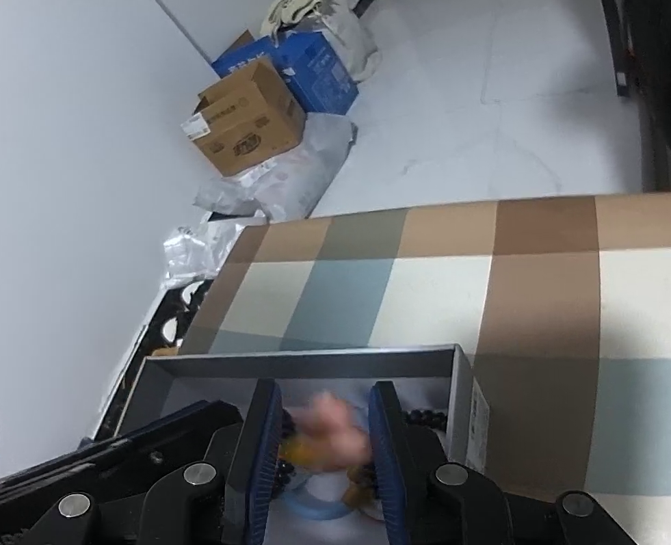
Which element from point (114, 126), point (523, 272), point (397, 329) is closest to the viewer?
point (523, 272)

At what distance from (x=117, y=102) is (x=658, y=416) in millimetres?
1192

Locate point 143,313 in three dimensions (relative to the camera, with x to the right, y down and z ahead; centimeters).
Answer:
(-50.8, 10.7, 103.3)

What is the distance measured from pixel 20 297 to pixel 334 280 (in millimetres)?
857

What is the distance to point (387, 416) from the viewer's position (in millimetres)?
98

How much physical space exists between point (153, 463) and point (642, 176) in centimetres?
87.9

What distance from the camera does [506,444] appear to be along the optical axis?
0.540ft

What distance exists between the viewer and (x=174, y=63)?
3.543 feet

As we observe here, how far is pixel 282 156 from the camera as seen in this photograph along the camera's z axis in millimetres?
1073

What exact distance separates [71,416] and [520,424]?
1043 mm

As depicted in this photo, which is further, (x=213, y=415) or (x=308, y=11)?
(x=308, y=11)

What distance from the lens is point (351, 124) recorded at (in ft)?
3.847

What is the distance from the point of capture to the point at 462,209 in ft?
0.860

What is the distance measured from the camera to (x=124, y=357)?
98.4 cm

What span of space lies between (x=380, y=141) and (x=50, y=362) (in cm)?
102.6

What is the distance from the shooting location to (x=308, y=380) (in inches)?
7.57

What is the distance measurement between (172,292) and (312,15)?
95.8 centimetres

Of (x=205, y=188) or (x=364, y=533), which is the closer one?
(x=364, y=533)

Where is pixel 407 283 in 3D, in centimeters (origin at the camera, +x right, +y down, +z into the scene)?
(4.3, 0.6, 25.0)

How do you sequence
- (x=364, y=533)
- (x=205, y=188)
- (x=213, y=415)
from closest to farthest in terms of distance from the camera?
1. (x=213, y=415)
2. (x=364, y=533)
3. (x=205, y=188)

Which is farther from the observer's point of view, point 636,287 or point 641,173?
point 641,173

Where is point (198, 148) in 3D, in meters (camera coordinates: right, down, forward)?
(-0.375, -0.343, 1.081)

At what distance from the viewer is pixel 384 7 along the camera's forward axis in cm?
191.7
